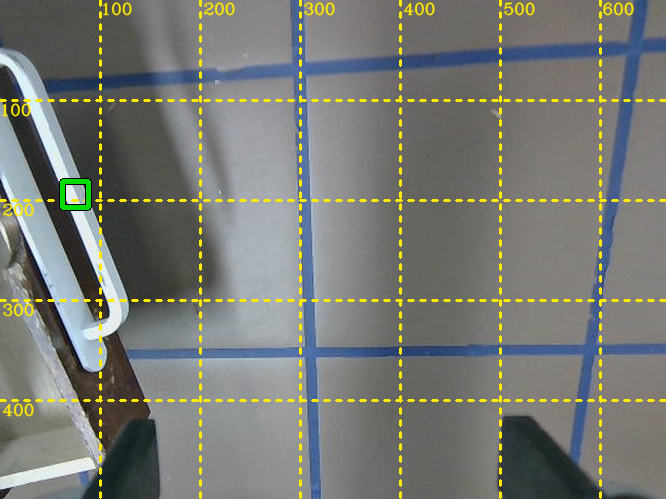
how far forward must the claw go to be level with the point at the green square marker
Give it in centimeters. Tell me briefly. Still 16.6 centimeters.
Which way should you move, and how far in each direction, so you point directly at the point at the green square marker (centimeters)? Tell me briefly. It needs 13.1 centimeters left and 5.7 centimeters up.
